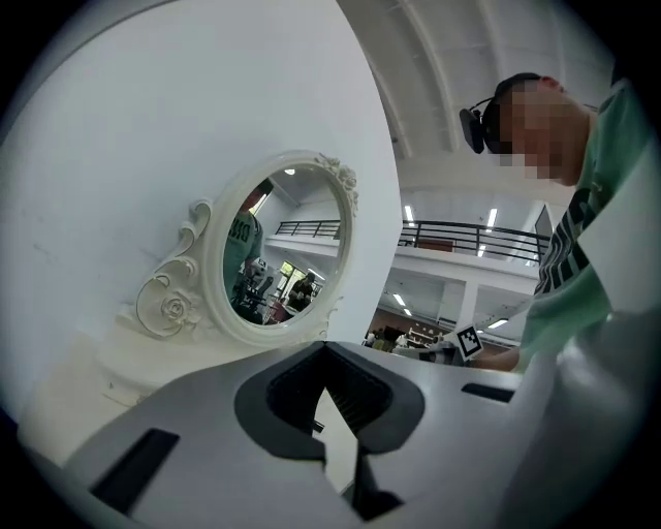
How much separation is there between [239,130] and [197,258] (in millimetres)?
308

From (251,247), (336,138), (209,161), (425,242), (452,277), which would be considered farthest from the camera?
(425,242)

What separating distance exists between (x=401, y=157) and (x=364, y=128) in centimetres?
441.6

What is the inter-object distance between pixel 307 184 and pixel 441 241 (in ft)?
11.251

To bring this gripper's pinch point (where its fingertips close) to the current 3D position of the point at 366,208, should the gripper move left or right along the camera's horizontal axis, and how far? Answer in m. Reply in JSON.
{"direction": "right", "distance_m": 0.172}

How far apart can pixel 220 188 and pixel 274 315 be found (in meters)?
0.391

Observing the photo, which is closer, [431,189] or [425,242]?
[425,242]

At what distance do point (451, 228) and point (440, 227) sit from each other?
0.270 metres

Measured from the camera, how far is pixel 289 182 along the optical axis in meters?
0.421

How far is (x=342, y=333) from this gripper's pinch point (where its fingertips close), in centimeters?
70.8

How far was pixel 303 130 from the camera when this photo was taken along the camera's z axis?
38.9cm

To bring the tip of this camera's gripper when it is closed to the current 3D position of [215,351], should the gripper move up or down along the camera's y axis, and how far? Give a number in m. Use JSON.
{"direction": "down", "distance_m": 0.172}

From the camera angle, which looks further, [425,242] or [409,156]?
[409,156]

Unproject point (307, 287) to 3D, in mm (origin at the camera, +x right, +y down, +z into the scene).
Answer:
(-81, 88, 569)

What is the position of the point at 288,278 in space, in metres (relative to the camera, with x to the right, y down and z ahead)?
(-0.134, 0.048, 0.506)

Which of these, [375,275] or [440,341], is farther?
[375,275]

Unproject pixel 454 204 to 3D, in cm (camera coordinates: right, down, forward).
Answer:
(378.5, -181.0, 378.0)

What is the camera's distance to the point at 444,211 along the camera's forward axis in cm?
415.2

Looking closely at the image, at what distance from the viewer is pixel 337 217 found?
613mm

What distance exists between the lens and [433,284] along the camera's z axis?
3036 mm

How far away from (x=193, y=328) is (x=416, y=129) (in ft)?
17.023

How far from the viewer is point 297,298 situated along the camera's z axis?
0.543 metres

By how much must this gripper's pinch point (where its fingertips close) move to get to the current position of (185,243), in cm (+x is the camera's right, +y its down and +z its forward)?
(-29.5, -9.5, 13.5)

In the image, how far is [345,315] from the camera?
739 millimetres

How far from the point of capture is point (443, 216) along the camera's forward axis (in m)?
4.303

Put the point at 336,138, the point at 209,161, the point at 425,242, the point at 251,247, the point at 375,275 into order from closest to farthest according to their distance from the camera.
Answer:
the point at 209,161 → the point at 251,247 → the point at 336,138 → the point at 375,275 → the point at 425,242

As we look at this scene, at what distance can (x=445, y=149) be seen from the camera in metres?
3.001
